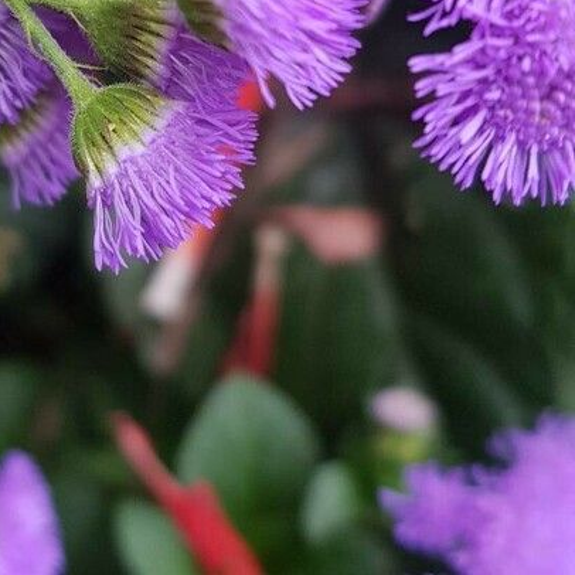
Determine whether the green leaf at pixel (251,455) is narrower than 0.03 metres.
Yep
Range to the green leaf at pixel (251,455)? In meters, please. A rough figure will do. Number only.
0.17
